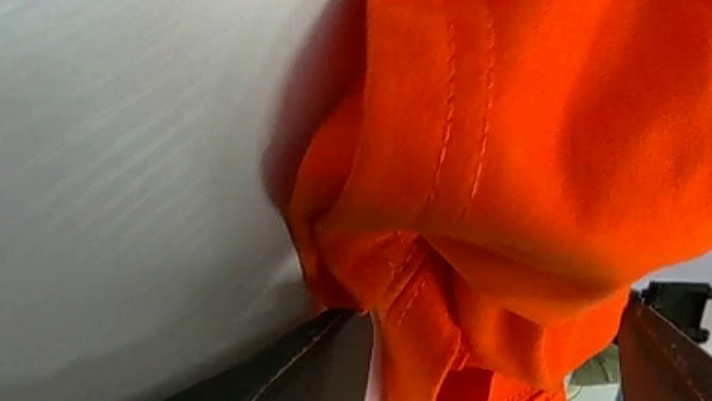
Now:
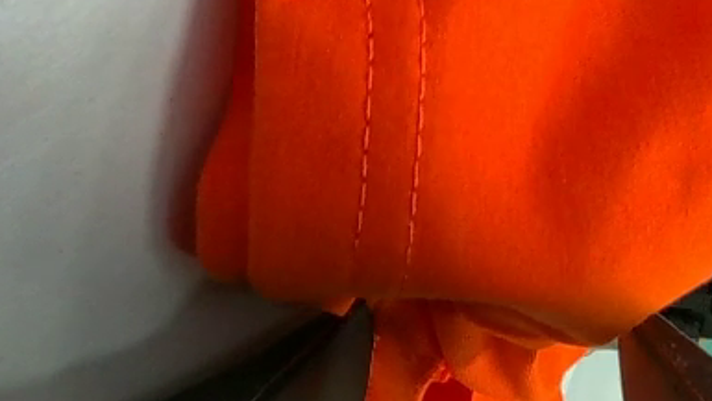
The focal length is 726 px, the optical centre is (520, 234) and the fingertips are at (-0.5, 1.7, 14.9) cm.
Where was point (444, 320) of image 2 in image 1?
[465, 295]
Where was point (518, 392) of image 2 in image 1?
[527, 373]
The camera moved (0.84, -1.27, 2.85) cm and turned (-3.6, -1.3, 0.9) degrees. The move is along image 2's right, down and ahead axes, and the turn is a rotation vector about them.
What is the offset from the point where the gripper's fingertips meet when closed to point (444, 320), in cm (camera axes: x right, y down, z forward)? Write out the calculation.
Match in image 1: (465, 295)
Lens distortion: small
Corrected for the turn = (465, 295) rotated by (3.6, 1.3, -0.9) degrees = (482, 250)
Shift in y = 250 - 320 = -70 px
Pixels from centre = 250 - 234 = 16 px
Depth = (focal length * move down - pixels from centre * move ahead) / shift = (726 * (-1.27) - 16 * 2.85) / (-70) = (-922.02 - 45.6) / (-70) = -967.62 / (-70) = 13.8 cm
Right of the camera = (x - centre x) * depth / focal length = (444 - 520) * 13.8 / 726 = -1.4 cm
Down from the camera = (y - centre y) * depth / focal length = (320 - 234) * 13.8 / 726 = 1.6 cm
Offset = (right, down, depth) - fingertips = (-1.4, 1.6, 13.8) - (-0.5, 1.7, 14.9) = (-0.9, -0.1, -1.1) cm
Between the fingers? yes
